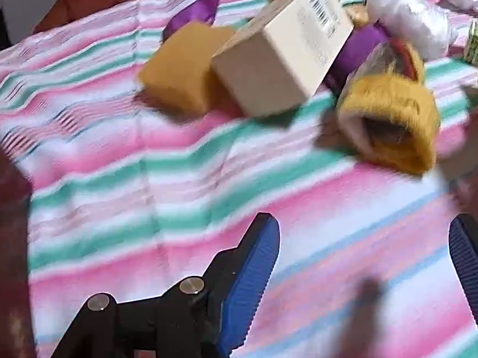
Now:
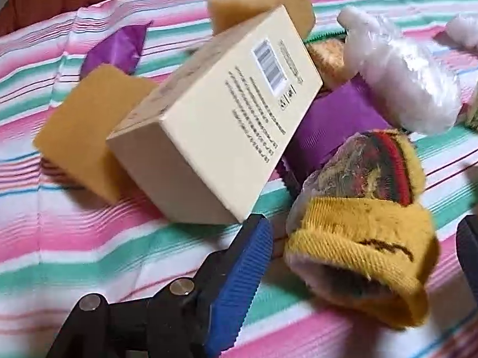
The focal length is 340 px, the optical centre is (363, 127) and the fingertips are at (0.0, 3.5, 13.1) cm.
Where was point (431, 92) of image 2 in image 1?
[429, 26]
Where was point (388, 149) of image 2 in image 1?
[399, 49]
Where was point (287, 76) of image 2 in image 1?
[330, 19]
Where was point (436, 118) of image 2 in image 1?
[434, 43]
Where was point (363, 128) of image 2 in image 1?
[383, 42]
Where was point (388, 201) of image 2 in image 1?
[401, 76]
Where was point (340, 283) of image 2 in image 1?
[373, 137]
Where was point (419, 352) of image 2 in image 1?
[431, 194]
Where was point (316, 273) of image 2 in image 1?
[358, 127]
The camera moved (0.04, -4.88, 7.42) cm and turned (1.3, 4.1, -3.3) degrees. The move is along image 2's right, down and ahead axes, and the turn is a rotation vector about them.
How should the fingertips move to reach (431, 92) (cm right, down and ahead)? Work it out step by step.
In image 1: (429, 26)
Lens distortion: too large to triangulate
Depth ≈ 16.9 cm
Right of the camera = (x − centre x) × depth ÷ focal length = (431 − 363) × 16.9 ÷ 340 = 3.4 cm
Down from the camera = (y − centre y) × depth ÷ focal length = (92 − 127) × 16.9 ÷ 340 = -1.7 cm
From the fingertips = (right, down, depth) − fingertips = (3.4, -1.7, 16.9) − (0.0, 3.5, 13.1) = (3.4, -5.2, 3.8) cm
Between the fingers? no
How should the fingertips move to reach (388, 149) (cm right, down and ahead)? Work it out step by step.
In image 1: (399, 49)
Lens distortion: small
With the camera's turn undone = (399, 49) rotated by (-1.3, -4.1, 3.3) degrees = (379, 59)
Shift in y = 59 − 149 = -90 px
Pixels from centre = 59 − 127 = -68 px
Depth = (focal length × move down − pixels from centre × move ahead) ÷ shift = (340 × (-4.88) − (-68) × 7.42) ÷ (-90) = (-1659.2 − (-504.56)) ÷ (-90) = -1154.64 ÷ (-90) = 12.8 cm
Right of the camera = (x − centre x) × depth ÷ focal length = (388 − 363) × 12.8 ÷ 340 = 0.9 cm
Down from the camera = (y − centre y) × depth ÷ focal length = (149 − 127) × 12.8 ÷ 340 = 0.8 cm
From the fingertips = (right, down, depth) − fingertips = (0.9, 0.8, 12.8) − (0.0, 3.5, 13.1) = (0.9, -2.7, -0.3) cm
Between the fingers? no
